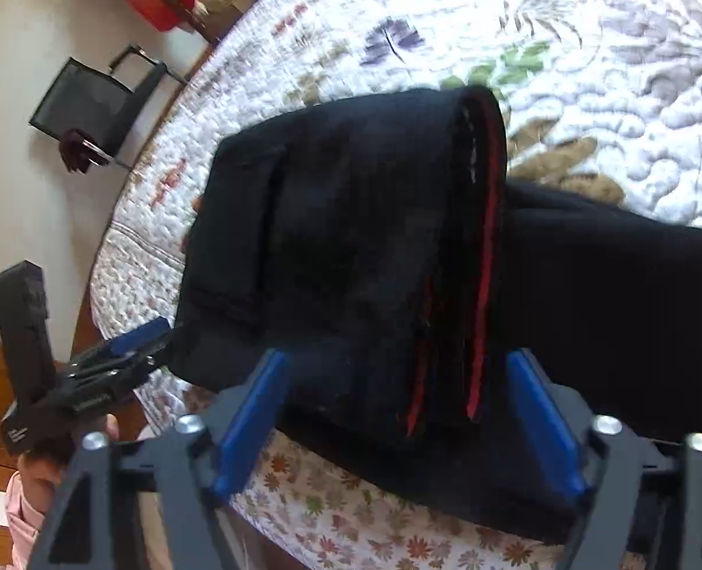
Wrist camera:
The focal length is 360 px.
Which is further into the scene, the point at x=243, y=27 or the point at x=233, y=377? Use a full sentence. Between the point at x=233, y=377 and the point at x=243, y=27, the one that lies farther from the camera is the point at x=243, y=27.
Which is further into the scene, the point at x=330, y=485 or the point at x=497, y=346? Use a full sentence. Between the point at x=497, y=346 and the point at x=330, y=485, the one that lies farther from the camera is the point at x=330, y=485.
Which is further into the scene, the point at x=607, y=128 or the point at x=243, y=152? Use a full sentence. Between the point at x=243, y=152 and the point at x=607, y=128, the one that lies farther from the camera is the point at x=243, y=152.
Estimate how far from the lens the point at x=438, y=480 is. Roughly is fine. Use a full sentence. Relative to the camera, the point at x=438, y=480 sits at a depth of 14 centimeters.
